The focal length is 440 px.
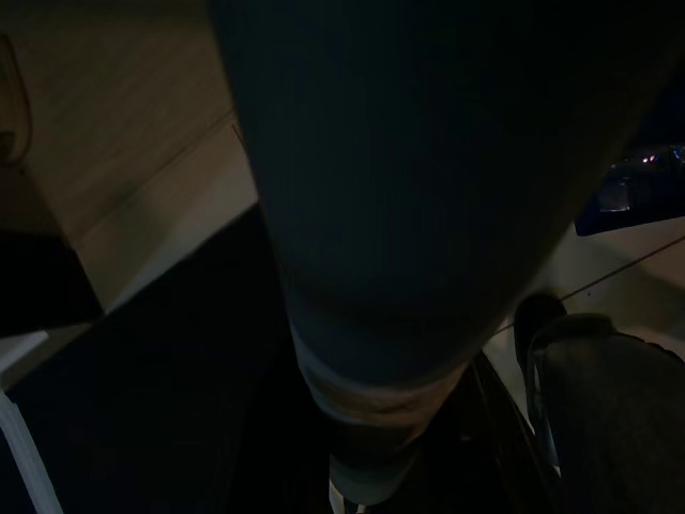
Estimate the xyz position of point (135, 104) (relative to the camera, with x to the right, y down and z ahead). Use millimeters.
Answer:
(-393, -295, 812)

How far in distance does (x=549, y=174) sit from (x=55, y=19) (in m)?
1.127

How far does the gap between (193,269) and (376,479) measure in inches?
29.11

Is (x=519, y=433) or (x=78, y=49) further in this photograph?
(x=78, y=49)

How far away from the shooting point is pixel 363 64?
3.7cm

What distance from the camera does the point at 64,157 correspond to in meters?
0.864

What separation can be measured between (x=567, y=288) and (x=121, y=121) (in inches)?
32.59

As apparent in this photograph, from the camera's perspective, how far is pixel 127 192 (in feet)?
2.685

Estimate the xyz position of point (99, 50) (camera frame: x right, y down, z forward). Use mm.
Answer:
(-477, -410, 836)

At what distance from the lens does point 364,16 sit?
3.5 centimetres

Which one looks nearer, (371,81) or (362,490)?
(371,81)

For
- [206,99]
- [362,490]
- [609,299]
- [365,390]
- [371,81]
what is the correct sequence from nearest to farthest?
[371,81] < [365,390] < [362,490] < [609,299] < [206,99]

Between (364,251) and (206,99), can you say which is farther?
(206,99)

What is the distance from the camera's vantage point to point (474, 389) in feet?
0.224

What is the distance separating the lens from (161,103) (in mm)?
793

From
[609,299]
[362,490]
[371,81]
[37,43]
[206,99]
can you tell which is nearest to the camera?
[371,81]

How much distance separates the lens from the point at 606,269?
1.862 feet

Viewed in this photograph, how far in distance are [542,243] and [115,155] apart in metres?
0.927

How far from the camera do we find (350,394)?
0.061m

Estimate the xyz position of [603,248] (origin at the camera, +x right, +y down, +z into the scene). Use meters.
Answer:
(0.346, -0.015, 0.567)

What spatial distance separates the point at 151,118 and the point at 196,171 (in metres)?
0.148

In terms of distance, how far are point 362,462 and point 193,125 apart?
0.794 metres

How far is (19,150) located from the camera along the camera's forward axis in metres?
0.874
